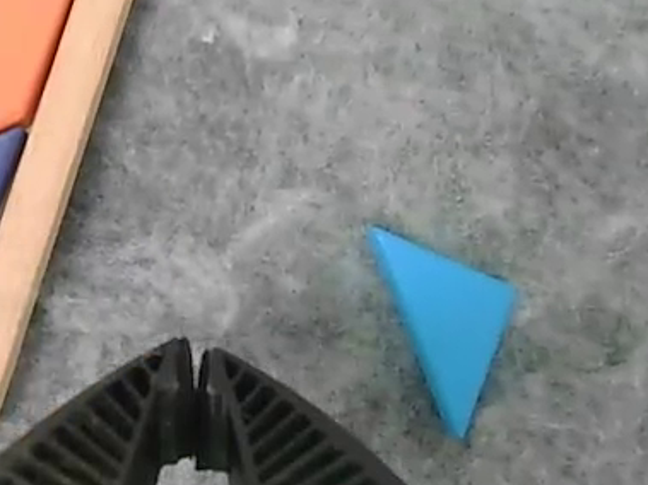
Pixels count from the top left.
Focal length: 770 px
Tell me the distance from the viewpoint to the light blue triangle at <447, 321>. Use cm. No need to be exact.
~17 centimetres
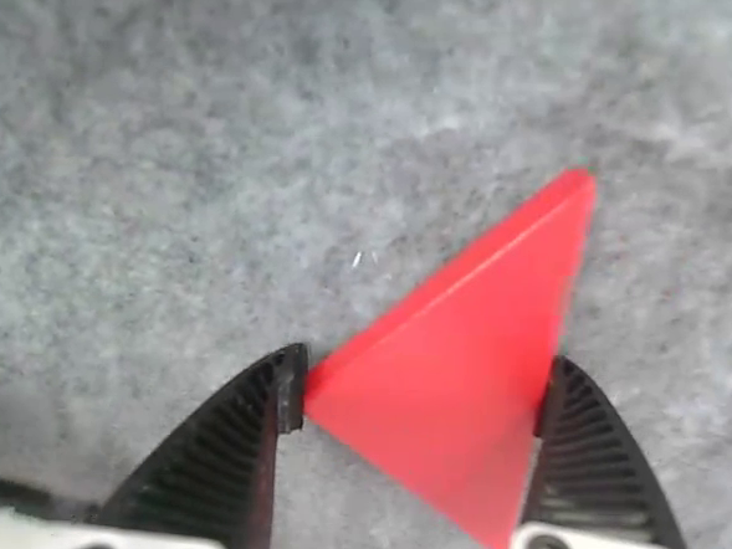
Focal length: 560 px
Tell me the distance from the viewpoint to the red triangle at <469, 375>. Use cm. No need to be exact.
~11 centimetres
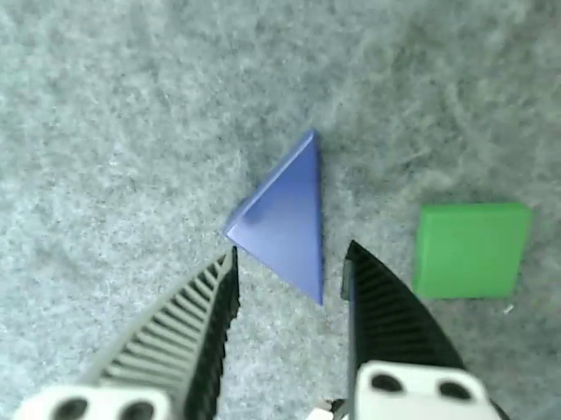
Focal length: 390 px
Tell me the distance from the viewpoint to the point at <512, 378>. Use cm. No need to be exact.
~17 centimetres
